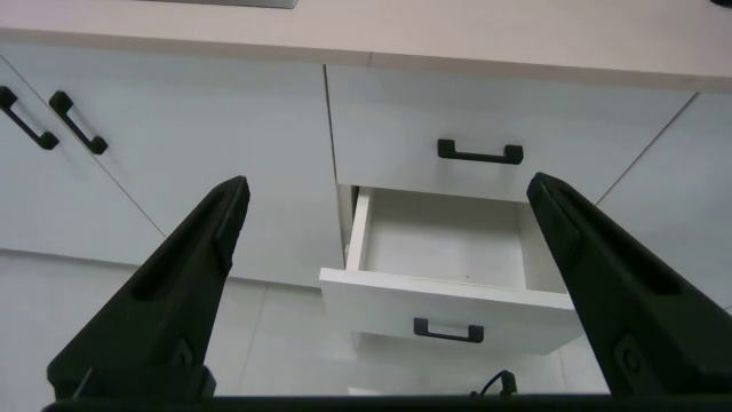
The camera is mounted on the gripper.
Operator: the spot at <256, 267> vs the spot at <55, 309>, which is further away
a. the spot at <55, 309> b. the spot at <256, 267>
Robot: a
Operator: Determine whether the spot at <365, 53> is positioned at a distance of less than 20 centimetres from the camera.
a. Yes b. No
Robot: b
Operator: What distance is there between the spot at <491, 107> and the spot at <326, 208>?
a. 52.2 centimetres b. 27.2 centimetres c. 100.0 centimetres
Robot: b
Operator: Need depth of the spot at <152, 316> from the camera.
a. 3.6 centimetres b. 7.8 centimetres c. 17.0 centimetres
Robot: b
Operator: At what distance from the camera does the spot at <491, 107> appear?
a. 77.5 centimetres b. 37.5 centimetres c. 8.8 centimetres d. 18.1 centimetres
Robot: b
